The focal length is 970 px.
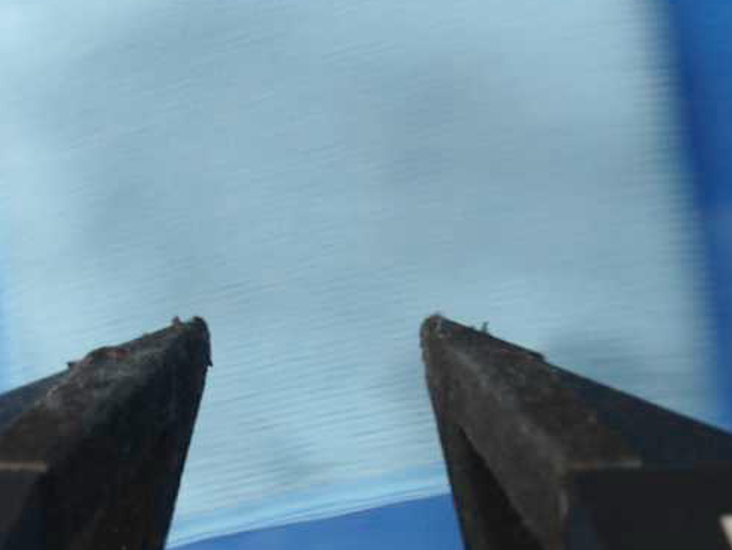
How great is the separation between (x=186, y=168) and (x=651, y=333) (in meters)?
0.105

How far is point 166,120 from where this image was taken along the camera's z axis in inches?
8.46

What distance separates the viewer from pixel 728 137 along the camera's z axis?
20.1 cm

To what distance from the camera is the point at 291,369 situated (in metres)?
0.209

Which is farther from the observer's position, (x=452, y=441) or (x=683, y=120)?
(x=683, y=120)

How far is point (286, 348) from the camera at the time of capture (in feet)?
0.688

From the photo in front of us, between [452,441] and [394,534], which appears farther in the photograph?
[394,534]

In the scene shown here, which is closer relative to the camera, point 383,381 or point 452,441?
point 452,441

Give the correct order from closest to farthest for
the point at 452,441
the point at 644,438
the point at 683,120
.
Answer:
the point at 644,438, the point at 452,441, the point at 683,120

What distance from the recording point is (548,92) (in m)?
0.205

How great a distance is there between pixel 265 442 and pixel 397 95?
8.0 centimetres

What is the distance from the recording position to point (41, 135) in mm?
219

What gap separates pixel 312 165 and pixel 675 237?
77mm

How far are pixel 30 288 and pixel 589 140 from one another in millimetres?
127

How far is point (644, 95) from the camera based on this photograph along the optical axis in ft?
0.667

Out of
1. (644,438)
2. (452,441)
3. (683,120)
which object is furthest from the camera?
(683,120)

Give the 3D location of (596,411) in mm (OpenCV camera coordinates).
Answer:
(24, 14, 103)

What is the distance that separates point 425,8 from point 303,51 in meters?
0.028

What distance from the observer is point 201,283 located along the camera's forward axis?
21.2 cm

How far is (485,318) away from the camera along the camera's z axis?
20.4 cm

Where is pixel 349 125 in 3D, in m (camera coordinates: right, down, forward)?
(-0.004, -0.032, 0.209)

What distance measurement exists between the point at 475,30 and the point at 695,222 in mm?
60

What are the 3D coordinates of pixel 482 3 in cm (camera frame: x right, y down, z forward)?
(2.4, -5.7, 20.7)
